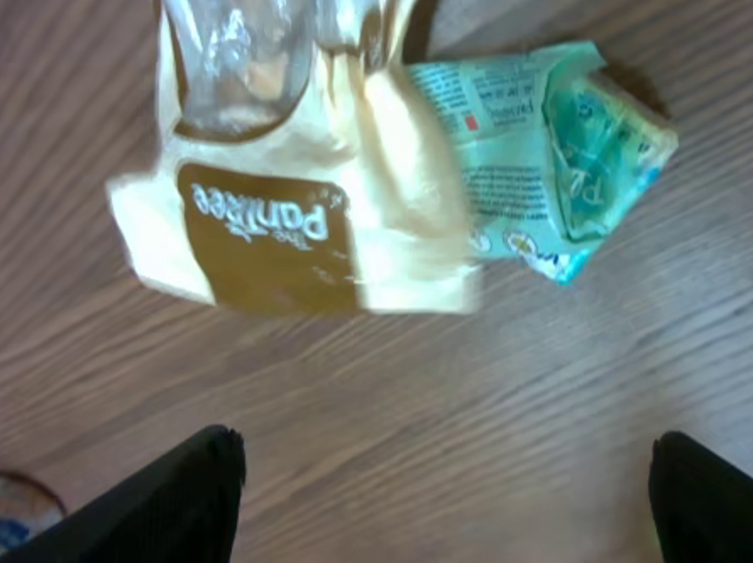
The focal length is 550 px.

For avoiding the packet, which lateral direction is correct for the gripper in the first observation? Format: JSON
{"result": "left"}
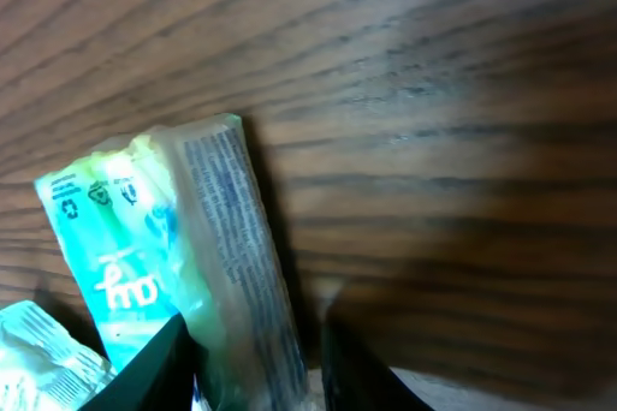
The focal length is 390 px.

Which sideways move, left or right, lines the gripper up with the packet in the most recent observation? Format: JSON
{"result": "left"}
